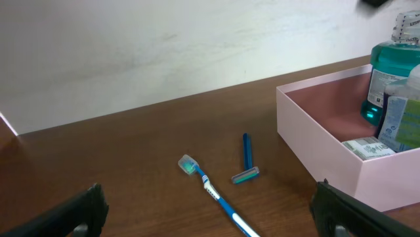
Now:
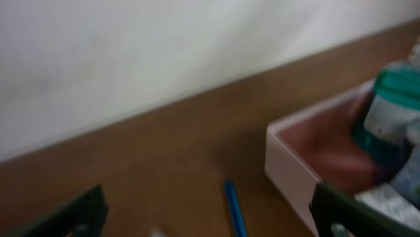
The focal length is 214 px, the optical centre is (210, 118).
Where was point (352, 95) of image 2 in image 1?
[355, 72]
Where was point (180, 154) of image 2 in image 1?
[214, 118]
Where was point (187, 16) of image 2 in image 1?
[232, 20]
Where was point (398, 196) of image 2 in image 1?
[379, 142]
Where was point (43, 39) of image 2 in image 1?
[134, 30]
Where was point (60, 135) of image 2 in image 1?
[130, 103]
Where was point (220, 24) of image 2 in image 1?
[259, 27]
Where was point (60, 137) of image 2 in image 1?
[130, 105]
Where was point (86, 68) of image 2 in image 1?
[157, 53]
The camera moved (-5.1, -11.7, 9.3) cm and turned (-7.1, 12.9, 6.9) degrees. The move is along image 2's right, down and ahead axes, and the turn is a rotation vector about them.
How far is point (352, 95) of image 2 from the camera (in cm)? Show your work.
Match in image 1: (355, 72)
Lens distortion: small
Without the rotation = (355, 72) rotated by (7.1, -12.9, -6.9) degrees = (290, 37)
Shift in x = 290 - 352 = -62 px
Pixels from centre = 290 - 210 = 80 px
Depth = (focal length · move right - pixels from centre · move ahead) / shift = (214 · (-5.1) - 80 · 9.3) / (-62) = (-1091.4 - 744) / (-62) = -1835.4 / (-62) = 29.6 cm
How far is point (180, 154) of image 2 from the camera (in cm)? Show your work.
Match in image 1: (214, 118)
Lens distortion: small
Without the rotation = (214, 118) rotated by (7.1, -12.9, -6.9) degrees = (163, 93)
Shift in y = 93 - 154 = -61 px
Pixels from centre = 93 - 118 = -25 px
Depth = (focal length · move down - pixels from centre · move ahead) / shift = (214 · (-11.7) - (-25) · 9.3) / (-61) = (-2503.8 - (-232.5)) / (-61) = -2271.3 / (-61) = 37.2 cm
